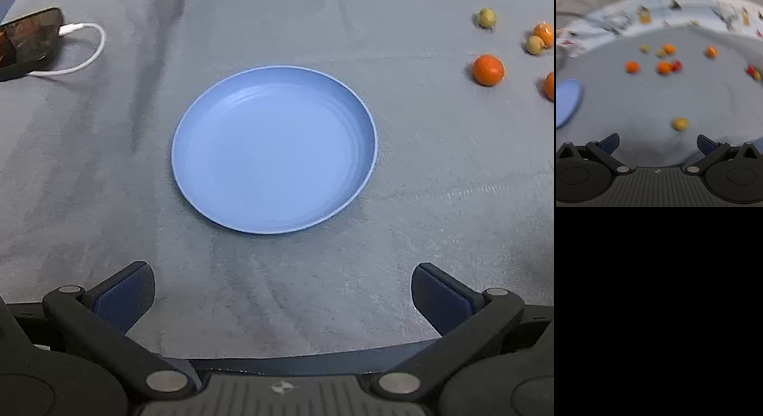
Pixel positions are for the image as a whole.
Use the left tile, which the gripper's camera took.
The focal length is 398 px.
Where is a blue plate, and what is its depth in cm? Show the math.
Pixel: (274, 149)
Opposite edges: (170, 150), (376, 150)
Size in pixels = 376 − 170 = 206 px
Real size ≈ 19.6 cm
Depth = focal length × real size / size in pixels = 398 × 19.6 / 206 = 37.9 cm
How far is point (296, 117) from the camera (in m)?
0.405
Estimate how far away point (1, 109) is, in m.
0.256
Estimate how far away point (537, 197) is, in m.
0.337
